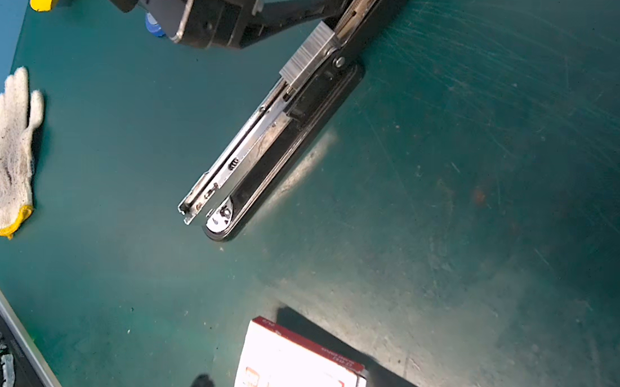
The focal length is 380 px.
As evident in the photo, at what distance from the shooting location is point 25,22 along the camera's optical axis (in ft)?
1.742

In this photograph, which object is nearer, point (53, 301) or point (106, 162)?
point (106, 162)

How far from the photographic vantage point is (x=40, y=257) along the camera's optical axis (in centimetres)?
41.8

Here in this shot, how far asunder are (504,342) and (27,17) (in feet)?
2.263

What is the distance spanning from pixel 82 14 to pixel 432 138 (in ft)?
1.464

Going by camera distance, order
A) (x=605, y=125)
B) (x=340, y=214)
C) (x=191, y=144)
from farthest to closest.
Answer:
(x=191, y=144) → (x=340, y=214) → (x=605, y=125)

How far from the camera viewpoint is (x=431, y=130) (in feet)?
0.668

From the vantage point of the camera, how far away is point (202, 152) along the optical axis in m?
0.293

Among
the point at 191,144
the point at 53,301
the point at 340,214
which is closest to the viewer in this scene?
the point at 340,214

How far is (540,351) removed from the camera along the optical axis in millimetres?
172

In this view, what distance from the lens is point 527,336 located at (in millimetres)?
175

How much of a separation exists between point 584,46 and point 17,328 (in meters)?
0.565

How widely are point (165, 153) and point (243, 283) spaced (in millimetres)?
133

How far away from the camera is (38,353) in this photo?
0.395 m

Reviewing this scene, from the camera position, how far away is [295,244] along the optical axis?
240 mm

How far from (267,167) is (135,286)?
17.1 cm

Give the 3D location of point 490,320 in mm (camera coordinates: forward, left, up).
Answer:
(182, -81, -54)

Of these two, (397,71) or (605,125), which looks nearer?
(605,125)

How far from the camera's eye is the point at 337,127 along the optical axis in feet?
0.765

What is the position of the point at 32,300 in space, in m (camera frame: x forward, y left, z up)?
(0.417, 0.320, -0.115)

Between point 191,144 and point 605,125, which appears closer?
point 605,125

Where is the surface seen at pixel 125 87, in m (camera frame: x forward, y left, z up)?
(0.362, 0.185, 0.100)

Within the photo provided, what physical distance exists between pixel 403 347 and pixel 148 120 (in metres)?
0.273
